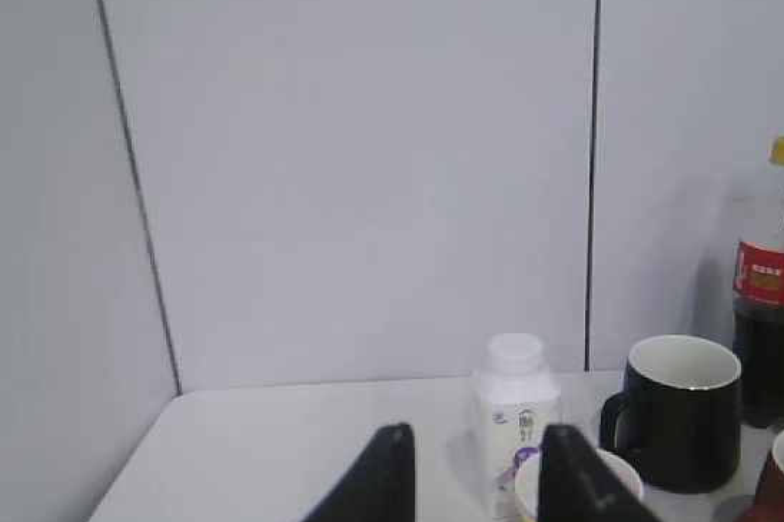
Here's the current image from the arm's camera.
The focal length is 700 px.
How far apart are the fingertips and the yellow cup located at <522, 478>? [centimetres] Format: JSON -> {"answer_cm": 31.8}
